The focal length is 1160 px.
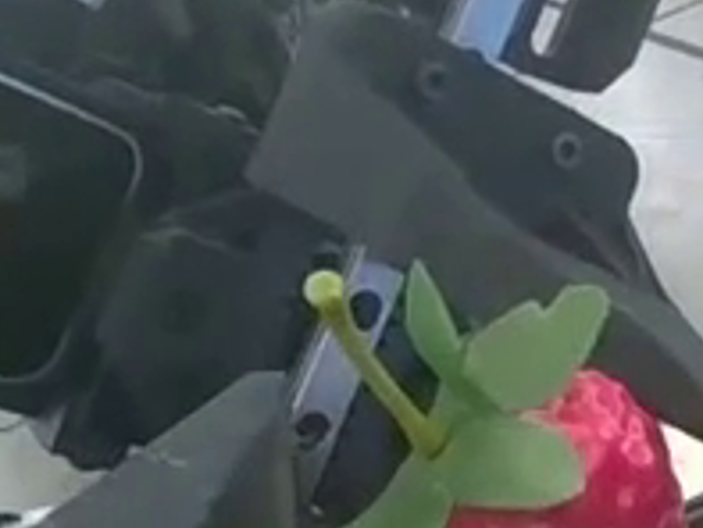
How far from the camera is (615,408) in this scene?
0.107m

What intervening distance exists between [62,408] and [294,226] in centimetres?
4.5

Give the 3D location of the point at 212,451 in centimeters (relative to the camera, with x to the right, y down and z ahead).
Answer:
(-1.0, 1.3, 8.4)

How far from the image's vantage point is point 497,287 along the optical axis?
0.457 feet

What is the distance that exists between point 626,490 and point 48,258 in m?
0.101

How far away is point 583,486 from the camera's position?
10.3 centimetres

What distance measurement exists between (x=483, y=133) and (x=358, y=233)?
0.101 feet

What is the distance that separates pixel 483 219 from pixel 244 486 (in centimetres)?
7.0

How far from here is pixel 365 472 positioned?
0.148m

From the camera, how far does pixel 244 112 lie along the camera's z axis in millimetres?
197

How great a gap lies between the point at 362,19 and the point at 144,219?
0.154ft

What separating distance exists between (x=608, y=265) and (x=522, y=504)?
6.3cm

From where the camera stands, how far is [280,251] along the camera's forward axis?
177 millimetres

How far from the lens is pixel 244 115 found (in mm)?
195

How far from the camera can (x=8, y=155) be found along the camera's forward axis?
0.168 m

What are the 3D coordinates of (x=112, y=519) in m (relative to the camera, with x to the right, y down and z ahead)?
(-0.015, 0.016, 0.073)

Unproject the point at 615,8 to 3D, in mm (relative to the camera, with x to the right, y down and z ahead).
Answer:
(44, -42, 190)

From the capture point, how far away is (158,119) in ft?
0.593
